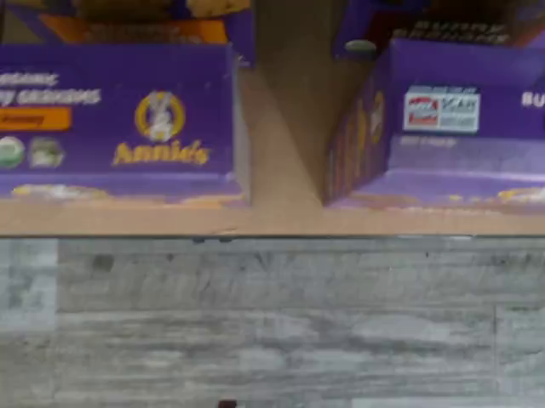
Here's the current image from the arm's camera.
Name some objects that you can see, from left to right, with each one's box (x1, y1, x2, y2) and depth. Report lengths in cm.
- purple cracker box: [0, 45, 250, 208], 17.2 cm
- purple cracker box: [6, 0, 256, 66], 30.1 cm
- purple cracker box: [326, 40, 545, 212], 17.4 cm
- purple cracker box: [334, 0, 545, 59], 31.7 cm

